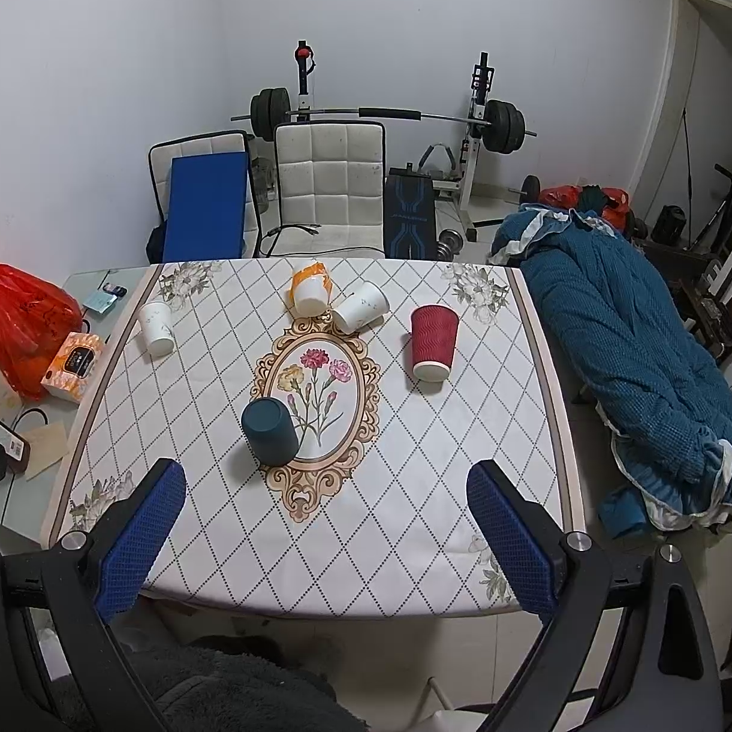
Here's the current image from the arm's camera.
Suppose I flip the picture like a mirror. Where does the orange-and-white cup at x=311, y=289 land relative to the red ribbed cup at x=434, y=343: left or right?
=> right
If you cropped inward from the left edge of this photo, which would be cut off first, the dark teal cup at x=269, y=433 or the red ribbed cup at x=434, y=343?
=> the dark teal cup
